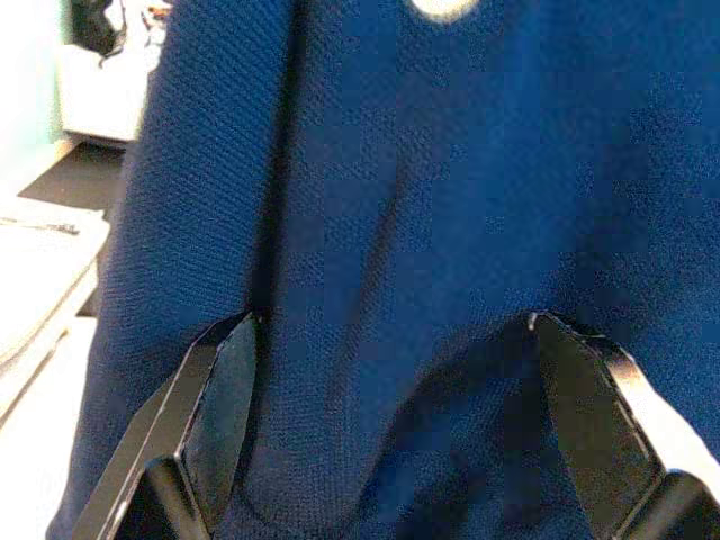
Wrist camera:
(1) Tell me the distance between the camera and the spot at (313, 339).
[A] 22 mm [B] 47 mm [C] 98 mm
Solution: [C]
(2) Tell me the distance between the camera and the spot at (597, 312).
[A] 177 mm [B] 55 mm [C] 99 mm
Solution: [C]
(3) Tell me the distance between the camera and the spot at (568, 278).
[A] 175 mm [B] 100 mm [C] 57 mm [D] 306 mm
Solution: [B]
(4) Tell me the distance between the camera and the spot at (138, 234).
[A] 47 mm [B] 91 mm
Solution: [B]
